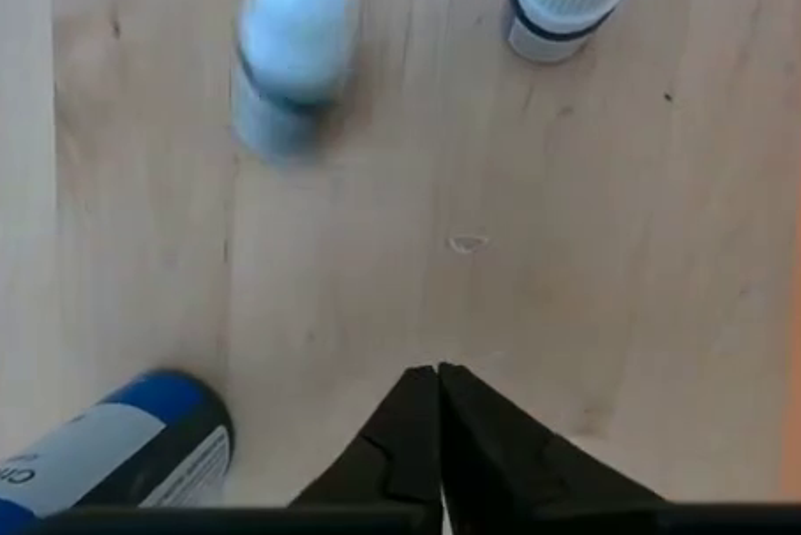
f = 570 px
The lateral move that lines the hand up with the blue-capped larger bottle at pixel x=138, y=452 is 56mm left.
